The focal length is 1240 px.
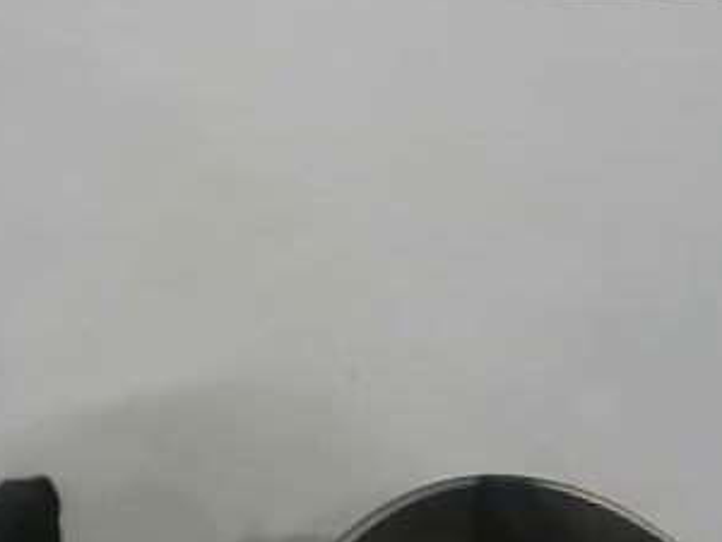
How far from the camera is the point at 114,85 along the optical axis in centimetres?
43.5

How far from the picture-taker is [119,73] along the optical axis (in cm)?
43.9

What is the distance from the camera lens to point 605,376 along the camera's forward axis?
496 millimetres

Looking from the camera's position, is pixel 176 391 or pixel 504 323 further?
pixel 504 323

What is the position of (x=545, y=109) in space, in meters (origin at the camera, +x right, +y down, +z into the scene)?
(0.081, -0.071, 0.560)

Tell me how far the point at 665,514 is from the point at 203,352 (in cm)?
19.2

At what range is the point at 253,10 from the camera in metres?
0.494

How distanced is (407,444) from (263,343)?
0.061m

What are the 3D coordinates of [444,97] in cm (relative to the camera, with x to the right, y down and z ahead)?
(3.5, -7.3, 52.9)

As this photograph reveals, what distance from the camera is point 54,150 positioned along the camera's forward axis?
406 mm

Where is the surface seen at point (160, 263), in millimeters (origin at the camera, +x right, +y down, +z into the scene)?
(-67, -2, 410)

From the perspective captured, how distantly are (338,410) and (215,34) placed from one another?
0.156 m

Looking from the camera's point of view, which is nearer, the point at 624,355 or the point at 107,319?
the point at 107,319

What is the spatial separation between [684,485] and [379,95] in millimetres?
194

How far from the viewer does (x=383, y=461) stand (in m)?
0.420

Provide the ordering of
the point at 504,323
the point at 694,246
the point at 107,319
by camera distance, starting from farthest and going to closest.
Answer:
1. the point at 694,246
2. the point at 504,323
3. the point at 107,319

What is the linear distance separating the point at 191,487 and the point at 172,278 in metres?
0.073

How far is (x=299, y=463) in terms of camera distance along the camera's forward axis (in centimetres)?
40.2

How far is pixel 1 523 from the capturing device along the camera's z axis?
10.6 centimetres

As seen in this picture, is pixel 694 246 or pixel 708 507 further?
pixel 694 246

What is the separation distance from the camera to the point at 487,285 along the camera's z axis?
1.596 ft

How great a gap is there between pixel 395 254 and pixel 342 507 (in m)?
0.108

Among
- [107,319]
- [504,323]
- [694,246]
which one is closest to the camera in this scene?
[107,319]
